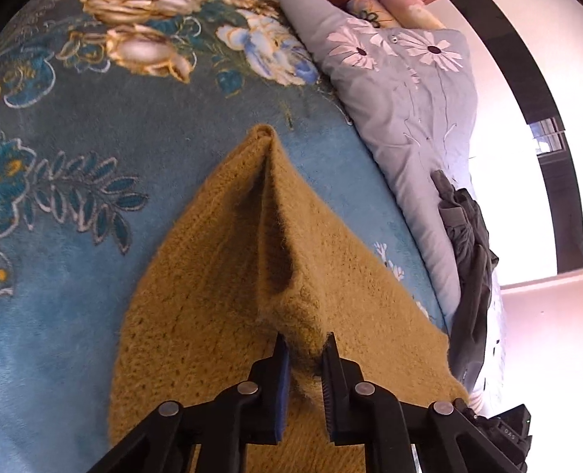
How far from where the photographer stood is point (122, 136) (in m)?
0.160

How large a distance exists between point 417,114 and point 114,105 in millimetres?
672

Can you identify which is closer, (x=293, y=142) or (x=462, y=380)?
(x=293, y=142)

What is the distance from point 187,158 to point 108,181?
0.070 metres

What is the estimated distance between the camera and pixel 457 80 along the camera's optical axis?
2.074 feet

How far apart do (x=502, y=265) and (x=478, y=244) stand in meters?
1.383

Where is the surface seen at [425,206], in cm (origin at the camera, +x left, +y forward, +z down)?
(-23.9, 41.8, -6.1)

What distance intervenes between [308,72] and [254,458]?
1.667ft

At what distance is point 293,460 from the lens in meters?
0.153

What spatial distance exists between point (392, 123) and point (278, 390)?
434mm

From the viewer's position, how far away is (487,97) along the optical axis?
105.1cm

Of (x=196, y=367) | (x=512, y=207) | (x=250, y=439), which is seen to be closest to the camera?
(x=250, y=439)

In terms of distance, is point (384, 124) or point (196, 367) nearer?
point (196, 367)

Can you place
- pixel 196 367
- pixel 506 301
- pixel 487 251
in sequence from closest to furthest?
pixel 196 367, pixel 487 251, pixel 506 301

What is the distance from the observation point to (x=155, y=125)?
0.598 ft

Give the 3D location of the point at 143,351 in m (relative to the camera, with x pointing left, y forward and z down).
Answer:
(0.088, 0.122, 0.064)

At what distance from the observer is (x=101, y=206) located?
14.0 cm

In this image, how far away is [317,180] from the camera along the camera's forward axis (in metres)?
0.302

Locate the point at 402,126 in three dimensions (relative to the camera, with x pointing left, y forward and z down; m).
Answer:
(-0.205, 0.425, -0.214)

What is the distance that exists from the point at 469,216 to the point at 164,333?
0.638 meters

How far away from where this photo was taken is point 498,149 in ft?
3.761

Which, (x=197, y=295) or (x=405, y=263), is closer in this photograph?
(x=197, y=295)

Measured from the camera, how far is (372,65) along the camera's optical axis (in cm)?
39.4
